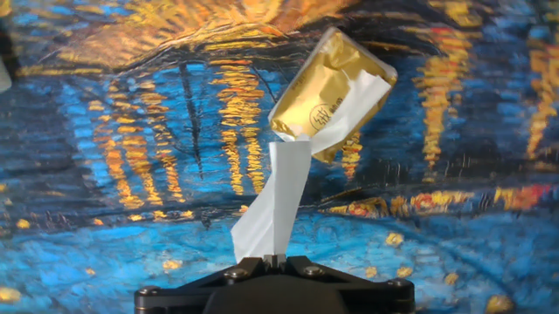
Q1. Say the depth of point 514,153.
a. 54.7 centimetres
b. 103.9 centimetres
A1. a

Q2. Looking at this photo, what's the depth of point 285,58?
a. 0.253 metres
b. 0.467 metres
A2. b

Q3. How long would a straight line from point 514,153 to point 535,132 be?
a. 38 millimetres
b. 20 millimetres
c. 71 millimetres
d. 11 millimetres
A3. a

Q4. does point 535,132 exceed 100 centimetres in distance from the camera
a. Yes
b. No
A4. b

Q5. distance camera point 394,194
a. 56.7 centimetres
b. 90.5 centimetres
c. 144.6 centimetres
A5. a

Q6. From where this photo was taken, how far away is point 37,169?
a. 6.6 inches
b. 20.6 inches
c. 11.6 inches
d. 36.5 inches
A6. b

